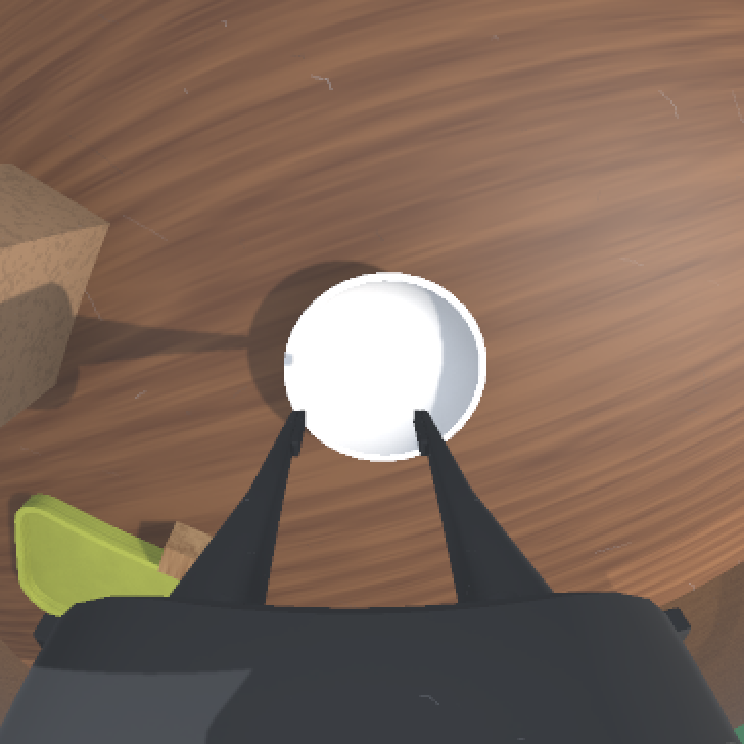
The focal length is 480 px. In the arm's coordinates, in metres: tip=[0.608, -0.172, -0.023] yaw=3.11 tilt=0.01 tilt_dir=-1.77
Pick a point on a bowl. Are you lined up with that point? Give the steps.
Bowl: pixel (385, 364)
Spot straight below the gripper: (358, 347)
Error right in the picture ≈ 0.011 m
Error up in the picture ≈ -0.008 m
Picture right, in the arm's axes = (cos(yaw), sin(yaw)) = (cos(3.11), sin(3.11)) = (-1.000, 0.032)
Picture up, in the arm's axes = (-sin(yaw), cos(yaw)) = (-0.032, -1.000)
Move = error right × picture right + error up × picture up = 0.011 × (-1.000, 0.032) + (-0.008) × (-0.032, -1.000) = (-0.011, 0.008) m
Goal = tip + move = (0.608, -0.172) + (-0.011, 0.008) = (0.597, -0.164) m
Distance to move = √((-0.011)² + 0.008²) = 0.014 m
Lined up (within 0.02 m)? 0.014 < 0.02, so yes
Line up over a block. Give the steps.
Block: pixel (182, 550)
Spot straight below the gripper: (358, 347)
Error right in the picture ≈ -0.092 m
Error up in the picture ≈ -0.108 m
Picture right, in the arm's axes = (cos(yaw), sin(yaw)) = (cos(3.11), sin(3.11)) = (-1.000, 0.032)
Picture up, in the arm's axes = (-sin(yaw), cos(yaw)) = (-0.032, -1.000)
Move = error right × picture right + error up × picture up = -0.092 × (-1.000, 0.032) + (-0.108) × (-0.032, -1.000) = (0.095, 0.105) m
Goal = tip + move = (0.608, -0.172) + (0.095, 0.105) = (0.703, -0.067) m
Distance to move = √(0.095² + 0.105²) = 0.142 m
Already lined up (within 0.02 m)? 0.142 ≥ 0.02, so no
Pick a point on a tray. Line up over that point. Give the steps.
Tray: pixel (78, 561)
Spot straight below the gripper: (358, 347)
Error right in the picture ≈ -0.180 m
Error up in the picture ≈ -0.148 m
Picture right, in the arm's axes = (cos(yaw), sin(yaw)) = (cos(3.11), sin(3.11)) = (-1.000, 0.032)
Picture up, in the arm's axes = (-sin(yaw), cos(yaw)) = (-0.032, -1.000)
Move = error right × picture right + error up × picture up = -0.180 × (-1.000, 0.032) + (-0.148) × (-0.032, -1.000) = (0.185, 0.142) m
Goal = tip + move = (0.608, -0.172) + (0.185, 0.142) = (0.793, -0.030) m
Distance to move = √(0.185² + 0.142²) = 0.233 m
Already lined up (within 0.02 m)? 0.233 ≥ 0.02, so no
